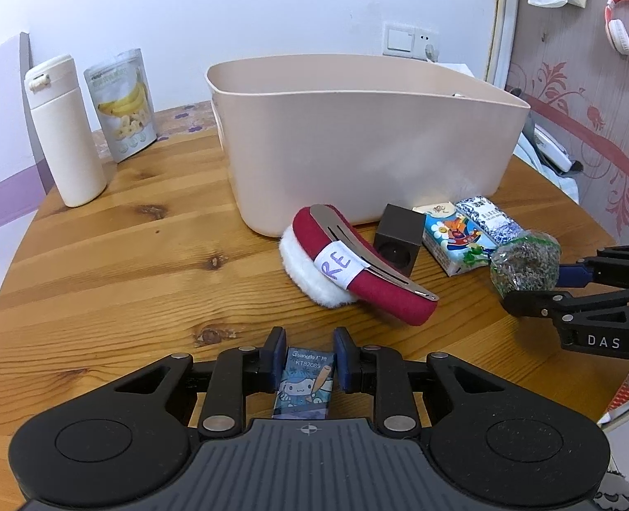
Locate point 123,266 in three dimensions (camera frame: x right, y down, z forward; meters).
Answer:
(-0.159, 0.008, 0.221)

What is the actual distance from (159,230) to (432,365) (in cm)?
25.0

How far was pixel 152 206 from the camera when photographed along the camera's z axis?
0.28m

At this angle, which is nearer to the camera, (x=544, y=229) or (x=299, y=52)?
(x=544, y=229)

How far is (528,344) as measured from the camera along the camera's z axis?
17.5cm

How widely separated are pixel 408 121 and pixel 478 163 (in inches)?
3.95

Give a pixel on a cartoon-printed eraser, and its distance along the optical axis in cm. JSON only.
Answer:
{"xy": [306, 382], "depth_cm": 11.5}

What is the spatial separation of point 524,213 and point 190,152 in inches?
16.89

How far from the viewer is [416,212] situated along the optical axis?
0.741 feet

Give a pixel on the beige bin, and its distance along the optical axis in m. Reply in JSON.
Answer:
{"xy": [352, 148], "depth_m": 0.188}

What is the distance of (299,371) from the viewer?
118 millimetres

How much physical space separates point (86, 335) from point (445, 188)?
1.017 feet

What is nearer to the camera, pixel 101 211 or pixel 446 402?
pixel 446 402

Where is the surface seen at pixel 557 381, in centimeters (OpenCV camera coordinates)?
(17.2, 8.7, 15.1)

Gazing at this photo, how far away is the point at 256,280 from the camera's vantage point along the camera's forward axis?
0.704ft

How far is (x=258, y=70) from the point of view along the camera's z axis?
0.986ft

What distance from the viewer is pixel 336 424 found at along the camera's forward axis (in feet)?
0.20

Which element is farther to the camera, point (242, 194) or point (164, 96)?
point (164, 96)

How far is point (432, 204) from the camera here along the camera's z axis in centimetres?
25.5
